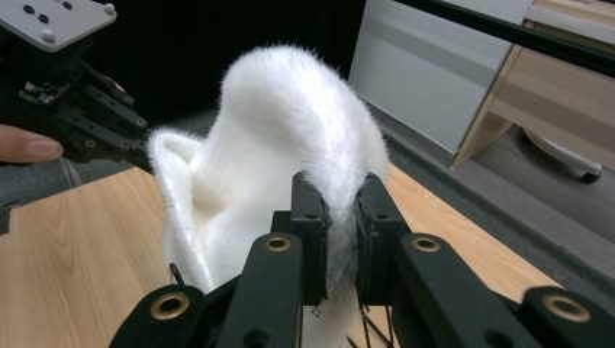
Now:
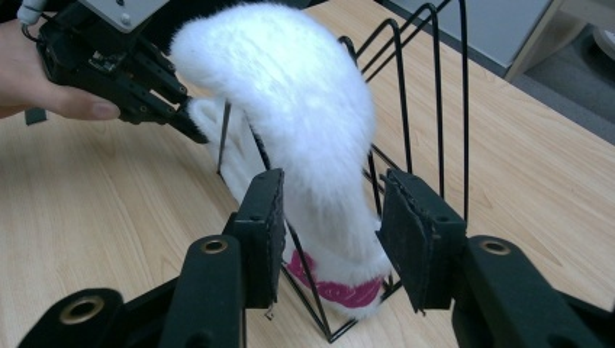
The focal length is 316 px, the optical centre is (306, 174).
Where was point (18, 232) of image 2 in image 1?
out of view
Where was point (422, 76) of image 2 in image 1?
hidden
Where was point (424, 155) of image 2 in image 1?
hidden
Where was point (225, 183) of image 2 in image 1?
hidden
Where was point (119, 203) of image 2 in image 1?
[70, 323]
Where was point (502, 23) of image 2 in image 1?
[446, 117]
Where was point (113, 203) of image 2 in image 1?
[64, 323]
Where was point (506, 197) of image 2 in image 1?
hidden
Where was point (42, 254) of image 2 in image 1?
out of view
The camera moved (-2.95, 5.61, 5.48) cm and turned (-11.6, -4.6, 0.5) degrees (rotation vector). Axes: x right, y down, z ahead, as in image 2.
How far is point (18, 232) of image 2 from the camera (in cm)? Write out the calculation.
In image 1: out of view, so can't triangulate
Depth by eye ≈ 28.2 cm
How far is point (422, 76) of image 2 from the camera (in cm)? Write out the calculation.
In image 1: hidden, so can't triangulate
Depth by eye ≈ 42.6 cm
